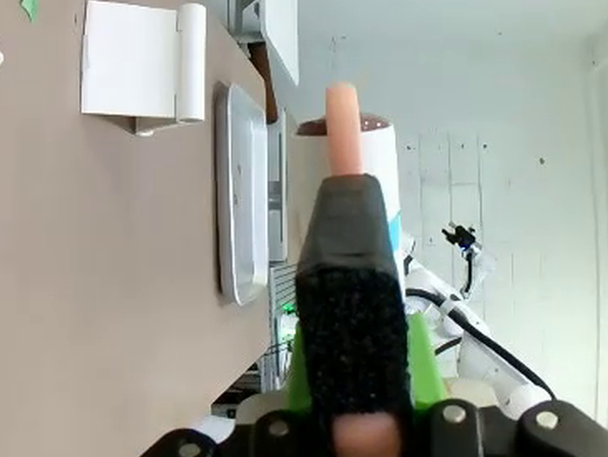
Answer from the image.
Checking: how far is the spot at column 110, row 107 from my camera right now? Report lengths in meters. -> roughly 0.50 meters
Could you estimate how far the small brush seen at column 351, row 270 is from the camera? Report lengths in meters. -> roughly 0.10 meters
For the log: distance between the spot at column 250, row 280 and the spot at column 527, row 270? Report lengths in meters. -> roughly 3.39 meters
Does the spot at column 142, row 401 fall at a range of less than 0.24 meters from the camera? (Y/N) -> N
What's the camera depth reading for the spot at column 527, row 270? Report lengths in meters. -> roughly 4.09 meters
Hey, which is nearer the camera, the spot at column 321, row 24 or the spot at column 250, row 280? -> the spot at column 250, row 280
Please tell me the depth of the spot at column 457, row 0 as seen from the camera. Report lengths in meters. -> roughly 3.47 meters
